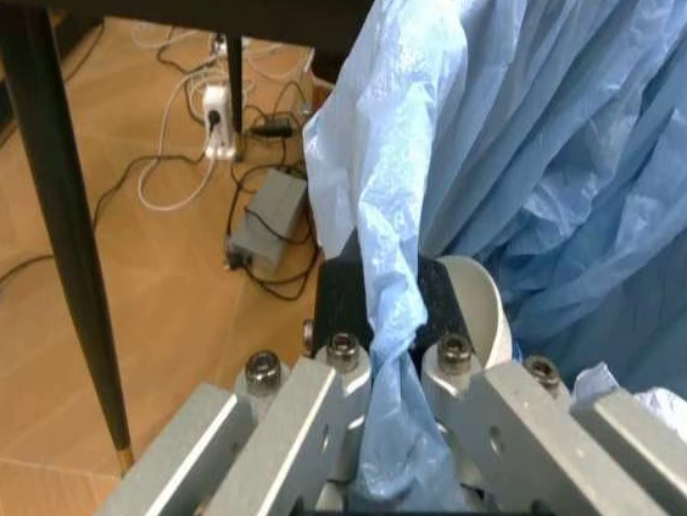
1. Camera-to-surface at <344, 12> range?
23.1 centimetres
2. Based on this photo, what's the distance between the surface at <155, 399> and the crinkled light-blue bag at pixel <542, 138>?
88.0 centimetres
3. The power strip at pixel <261, 216> is how far from the surface at <456, 66>?
100.7 centimetres
